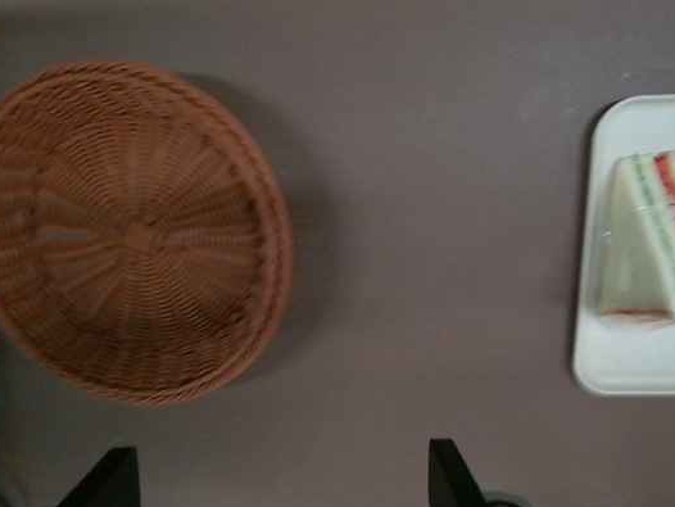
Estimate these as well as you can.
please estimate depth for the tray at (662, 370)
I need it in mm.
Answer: 447 millimetres
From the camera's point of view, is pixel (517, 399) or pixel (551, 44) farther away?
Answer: pixel (517, 399)
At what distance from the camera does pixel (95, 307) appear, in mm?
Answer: 487 millimetres
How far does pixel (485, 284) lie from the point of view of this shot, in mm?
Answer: 451 millimetres
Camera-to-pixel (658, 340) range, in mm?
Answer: 441 millimetres
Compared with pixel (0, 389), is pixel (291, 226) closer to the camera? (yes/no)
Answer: yes
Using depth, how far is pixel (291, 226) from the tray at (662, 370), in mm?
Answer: 371 millimetres
